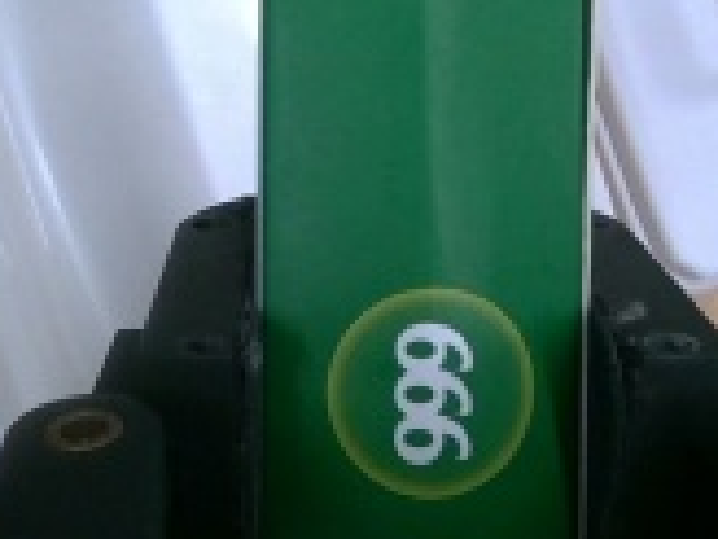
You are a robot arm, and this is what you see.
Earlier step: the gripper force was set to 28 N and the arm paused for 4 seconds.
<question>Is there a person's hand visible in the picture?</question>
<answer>No, no hand is visible.</answer>
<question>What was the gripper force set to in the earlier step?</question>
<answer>28 N</answer>
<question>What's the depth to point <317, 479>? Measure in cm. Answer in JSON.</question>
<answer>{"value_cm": 8.4}</answer>
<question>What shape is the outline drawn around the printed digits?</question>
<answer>A yellow-green circle</answer>
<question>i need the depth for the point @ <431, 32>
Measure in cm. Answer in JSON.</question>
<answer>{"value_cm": 8.1}</answer>
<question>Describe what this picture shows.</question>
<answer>A green box-like item with a round logo reading 999 sits between the black jaws of a gripper, with blurry white objects behind it.</answer>
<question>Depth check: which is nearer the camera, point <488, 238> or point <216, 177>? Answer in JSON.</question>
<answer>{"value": "point <488, 238>"}</answer>
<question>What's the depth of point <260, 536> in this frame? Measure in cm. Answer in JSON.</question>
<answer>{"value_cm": 8.5}</answer>
